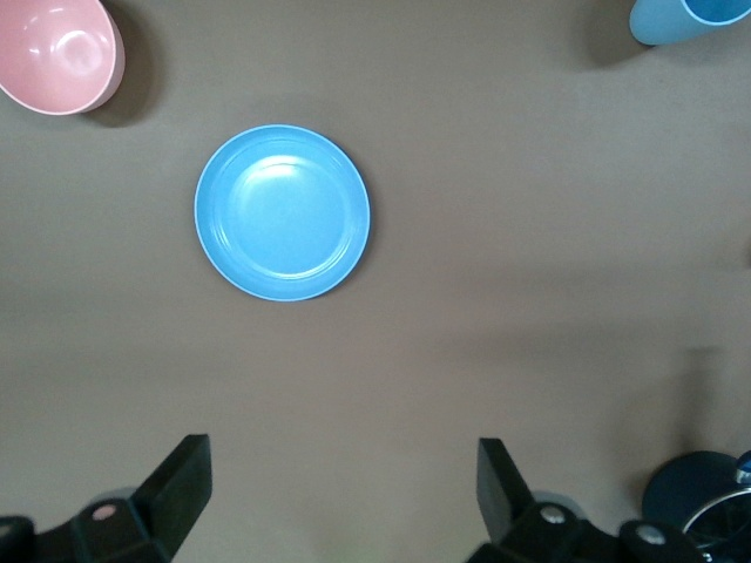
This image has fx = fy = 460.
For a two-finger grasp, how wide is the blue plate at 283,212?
approx. 20.0cm
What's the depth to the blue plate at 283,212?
approx. 53.0cm
